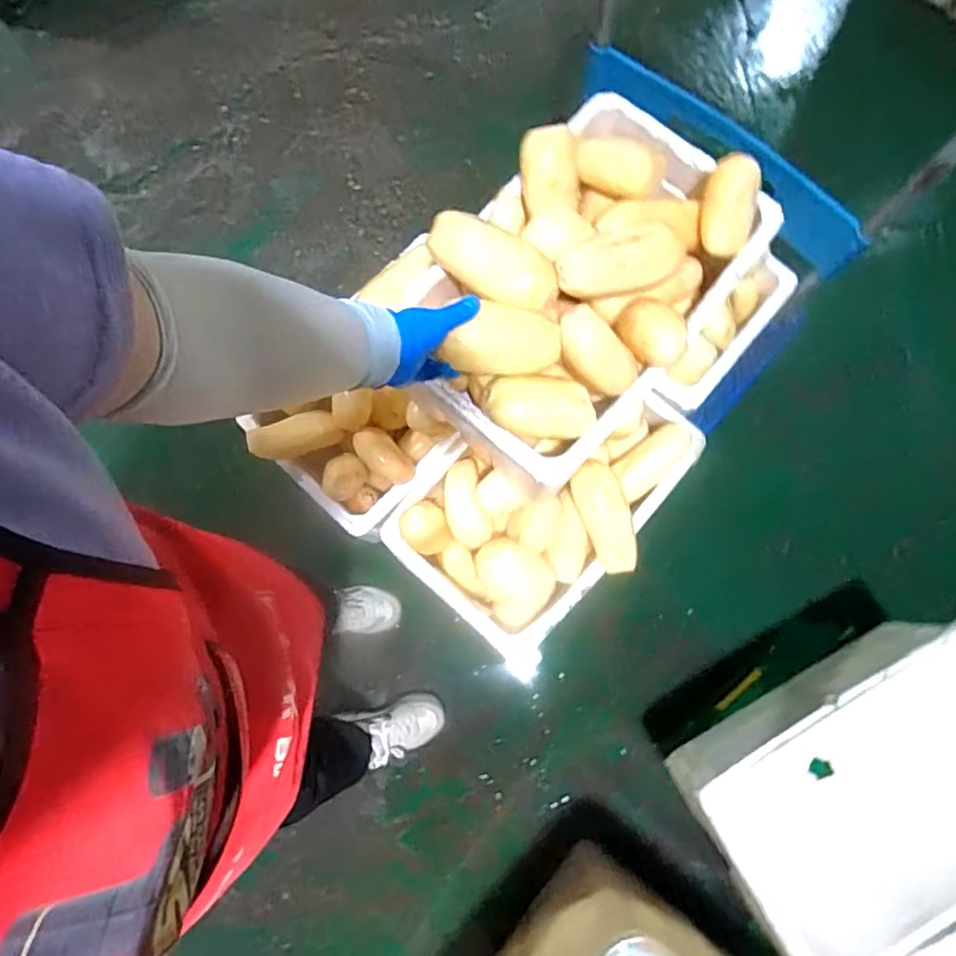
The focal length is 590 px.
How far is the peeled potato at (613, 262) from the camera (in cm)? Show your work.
Edges: (557, 276), (686, 248)
True size ≈ 15.1 cm
Size in pixels = √((686 - 557)² + (276 - 248)²) = 132 px
Distance from the camera = focal length · true size / size in pixels = 590 · 15.1 / 132 = 67.5 cm
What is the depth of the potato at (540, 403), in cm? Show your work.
Edges: (485, 407), (594, 408)
True size ≈ 12.4 cm
Size in pixels = √((594 - 485)² + (408 - 407)²) = 109 px
Distance from the camera = focal length · true size / size in pixels = 590 · 12.4 / 109 = 67.1 cm
